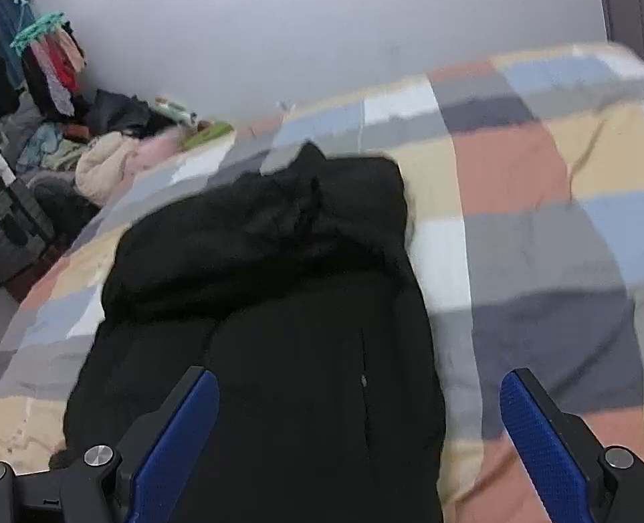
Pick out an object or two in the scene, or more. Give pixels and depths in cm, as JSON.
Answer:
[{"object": "bulky black garment", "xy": [278, 349], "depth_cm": 44.6}]

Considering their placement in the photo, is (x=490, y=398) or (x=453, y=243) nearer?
(x=490, y=398)

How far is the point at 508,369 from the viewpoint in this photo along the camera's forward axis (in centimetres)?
36.3

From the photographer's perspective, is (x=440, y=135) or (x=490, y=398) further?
(x=440, y=135)

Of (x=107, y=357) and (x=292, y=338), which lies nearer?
(x=292, y=338)

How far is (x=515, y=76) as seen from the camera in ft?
2.713

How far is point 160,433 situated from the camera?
83 mm

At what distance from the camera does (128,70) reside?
2.073 metres

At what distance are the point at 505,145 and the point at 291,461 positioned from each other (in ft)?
1.956

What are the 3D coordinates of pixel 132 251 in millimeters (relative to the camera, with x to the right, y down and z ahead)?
(-305, -16, 608)

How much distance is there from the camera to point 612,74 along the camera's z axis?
0.676 meters

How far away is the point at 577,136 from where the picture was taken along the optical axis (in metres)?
0.572

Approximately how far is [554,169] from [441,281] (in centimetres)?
27.4

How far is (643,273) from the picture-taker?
0.357m

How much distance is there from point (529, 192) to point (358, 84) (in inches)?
67.53

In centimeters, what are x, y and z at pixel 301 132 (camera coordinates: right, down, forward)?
(-5.8, -34.4, 105.5)

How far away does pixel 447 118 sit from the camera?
2.594ft

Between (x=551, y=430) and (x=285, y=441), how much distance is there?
316 millimetres
